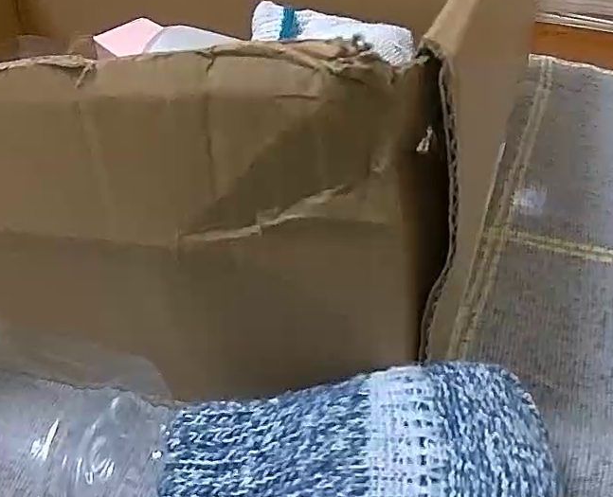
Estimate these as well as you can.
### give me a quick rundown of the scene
A worn, creased cardboard box sits on a grey floor covering with yellowish lines, with some white and pink items showing over its edge. In front of it is a blue and white knitted item, with clear, shiny plastic-looking material to its left.

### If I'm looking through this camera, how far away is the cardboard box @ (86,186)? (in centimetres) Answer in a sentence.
The cardboard box @ (86,186) sits about 13.1 cm away.

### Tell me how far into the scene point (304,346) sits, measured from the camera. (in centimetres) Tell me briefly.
Close to 14.5 cm.

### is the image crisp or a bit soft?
It's a bit soft, with fine detail smeared in places.

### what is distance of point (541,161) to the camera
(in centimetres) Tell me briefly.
Roughly 26.6 cm.

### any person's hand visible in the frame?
No, there's no hand in view.

